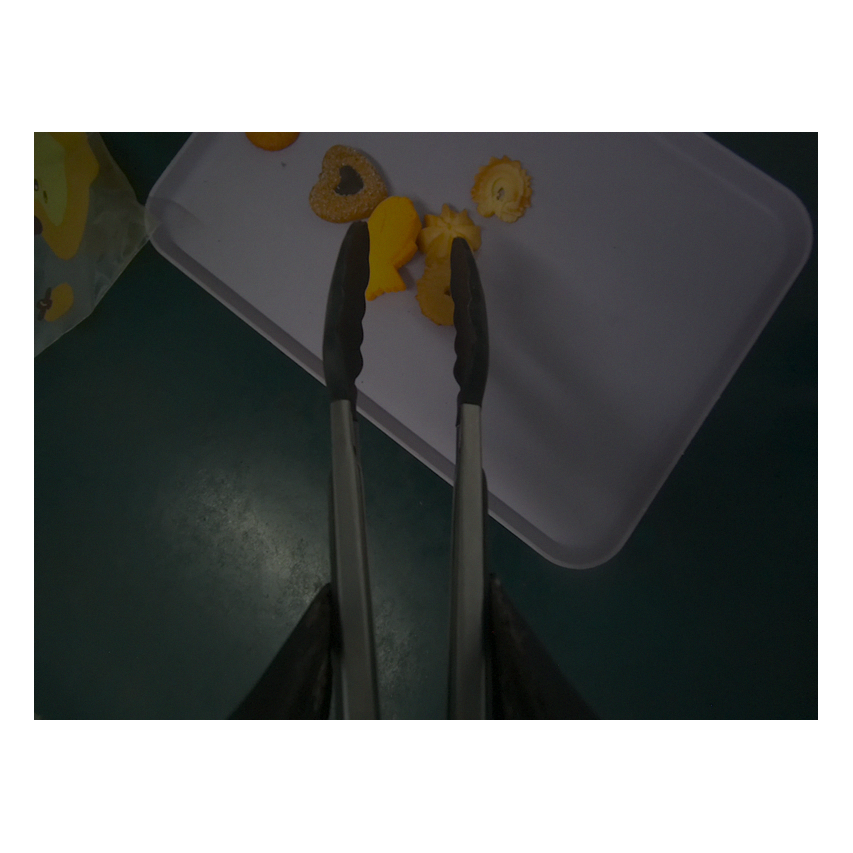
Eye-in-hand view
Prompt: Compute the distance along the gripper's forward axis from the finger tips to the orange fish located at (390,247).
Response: 0.176 m more.

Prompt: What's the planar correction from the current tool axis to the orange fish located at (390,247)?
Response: Correction is 0.013 m to the left and 0.085 m up.

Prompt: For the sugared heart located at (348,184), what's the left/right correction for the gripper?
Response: 0.044 m to the left, more or less.

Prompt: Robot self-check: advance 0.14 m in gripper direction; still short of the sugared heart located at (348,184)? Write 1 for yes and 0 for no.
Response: 1

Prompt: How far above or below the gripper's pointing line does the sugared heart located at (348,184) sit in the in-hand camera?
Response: Jog 0.121 m up.

